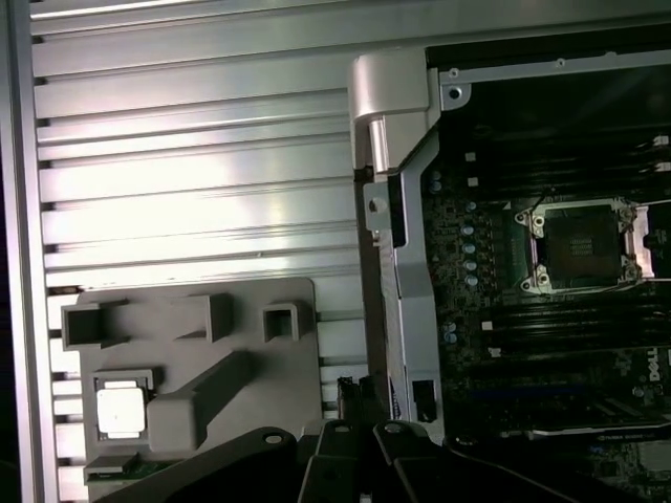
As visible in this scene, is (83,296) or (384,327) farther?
(83,296)

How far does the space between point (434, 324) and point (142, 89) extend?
34.8 cm

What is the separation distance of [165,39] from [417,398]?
0.381 metres

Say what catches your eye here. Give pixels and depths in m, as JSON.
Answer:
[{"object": "grey fixture", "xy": [284, 388], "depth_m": 0.365}, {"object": "ribbed bench", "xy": [189, 158], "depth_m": 0.378}]

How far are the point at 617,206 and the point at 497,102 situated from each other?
0.585 feet

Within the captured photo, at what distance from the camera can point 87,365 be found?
0.376 metres

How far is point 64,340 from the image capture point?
0.337 metres

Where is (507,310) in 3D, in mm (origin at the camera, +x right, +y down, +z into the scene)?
(143, 42, 338)

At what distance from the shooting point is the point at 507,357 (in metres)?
0.336

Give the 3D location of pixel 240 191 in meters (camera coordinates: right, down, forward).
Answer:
(-0.084, -0.061, 0.374)

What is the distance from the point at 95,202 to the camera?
15.13 inches

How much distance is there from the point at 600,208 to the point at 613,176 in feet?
0.092

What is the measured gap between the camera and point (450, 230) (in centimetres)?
34.4

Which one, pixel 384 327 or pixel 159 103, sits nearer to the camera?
pixel 384 327

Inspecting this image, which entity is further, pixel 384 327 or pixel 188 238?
pixel 188 238

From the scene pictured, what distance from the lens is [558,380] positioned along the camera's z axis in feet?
1.105

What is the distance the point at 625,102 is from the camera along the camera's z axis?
10.61 inches

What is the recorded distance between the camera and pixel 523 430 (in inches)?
10.79
